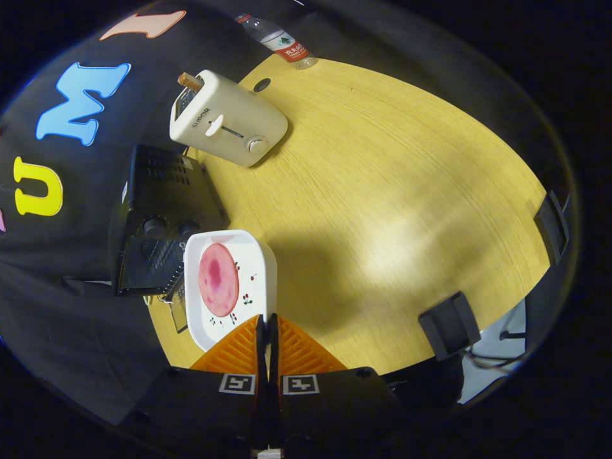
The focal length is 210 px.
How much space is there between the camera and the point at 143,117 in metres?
0.402

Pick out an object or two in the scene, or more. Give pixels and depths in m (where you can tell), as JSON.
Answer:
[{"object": "black toaster oven", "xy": [166, 211], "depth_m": 0.260}, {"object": "white plate", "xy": [253, 255]}, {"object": "water bottle", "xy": [278, 41]}, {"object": "cream toaster", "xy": [227, 121], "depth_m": 0.236}, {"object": "tabletop", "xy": [403, 211], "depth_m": 0.215}]

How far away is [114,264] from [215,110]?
370mm

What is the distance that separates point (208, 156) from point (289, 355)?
578 millimetres

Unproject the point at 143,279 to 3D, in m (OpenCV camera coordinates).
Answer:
(-0.421, 0.153, 0.397)

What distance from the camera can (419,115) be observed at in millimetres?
213

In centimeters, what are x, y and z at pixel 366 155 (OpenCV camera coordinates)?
(8.6, -11.5, 25.5)

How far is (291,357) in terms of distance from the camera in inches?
3.39

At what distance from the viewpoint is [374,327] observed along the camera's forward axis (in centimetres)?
19.7

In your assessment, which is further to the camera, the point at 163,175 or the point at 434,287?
the point at 163,175

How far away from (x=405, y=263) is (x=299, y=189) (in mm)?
192

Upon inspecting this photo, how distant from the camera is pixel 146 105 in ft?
1.225

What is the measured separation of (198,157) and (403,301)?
64.9cm

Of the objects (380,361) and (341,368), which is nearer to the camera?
(341,368)

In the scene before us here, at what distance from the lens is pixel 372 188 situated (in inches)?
9.55

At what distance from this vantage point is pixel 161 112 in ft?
1.424

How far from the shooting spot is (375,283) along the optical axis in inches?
8.36

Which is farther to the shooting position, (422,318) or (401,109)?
(401,109)
